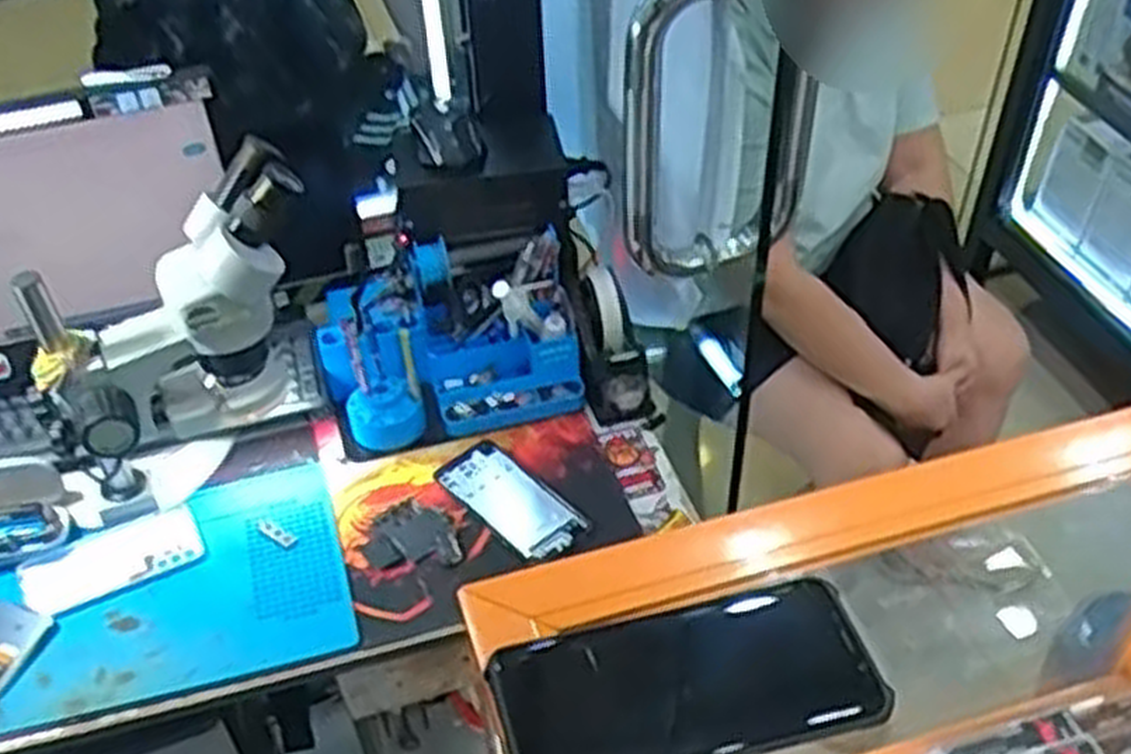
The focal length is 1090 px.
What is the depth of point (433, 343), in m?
1.046
